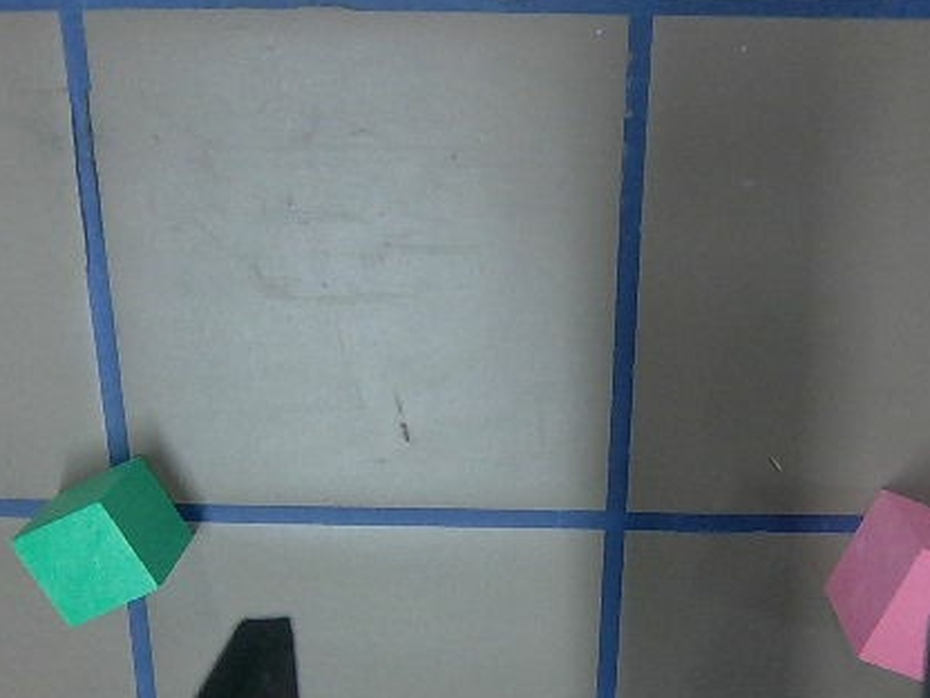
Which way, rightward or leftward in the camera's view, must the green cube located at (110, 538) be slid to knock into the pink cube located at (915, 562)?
rightward

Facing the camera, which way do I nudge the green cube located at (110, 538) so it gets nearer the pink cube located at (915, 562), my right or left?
left

